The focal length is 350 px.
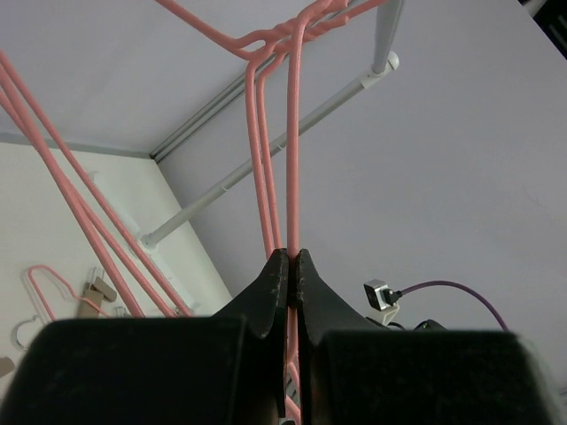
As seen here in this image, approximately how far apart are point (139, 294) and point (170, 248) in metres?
0.172

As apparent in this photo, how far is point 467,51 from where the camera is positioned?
0.761 meters

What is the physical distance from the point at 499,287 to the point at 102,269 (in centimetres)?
83.5

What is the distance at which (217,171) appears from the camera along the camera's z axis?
978 millimetres

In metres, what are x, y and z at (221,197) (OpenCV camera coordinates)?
(-0.187, -0.043, 0.980)

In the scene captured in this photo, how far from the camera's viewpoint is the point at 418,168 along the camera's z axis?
2.667 feet

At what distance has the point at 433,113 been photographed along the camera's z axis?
79.3 cm

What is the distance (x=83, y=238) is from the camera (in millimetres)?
637

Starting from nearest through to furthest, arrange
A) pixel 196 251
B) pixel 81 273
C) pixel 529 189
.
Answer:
pixel 81 273 < pixel 529 189 < pixel 196 251

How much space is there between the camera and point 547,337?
2.477 ft

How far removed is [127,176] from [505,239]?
896 millimetres

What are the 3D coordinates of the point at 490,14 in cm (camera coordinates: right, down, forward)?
(43.9, -43.0, 74.1)

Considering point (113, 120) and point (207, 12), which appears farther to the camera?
point (113, 120)

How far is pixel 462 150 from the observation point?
0.780 metres

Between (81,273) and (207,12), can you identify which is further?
(207,12)

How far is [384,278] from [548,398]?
86.2 centimetres

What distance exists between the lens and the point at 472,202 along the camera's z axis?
781 millimetres

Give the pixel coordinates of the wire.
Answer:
(292, 133)
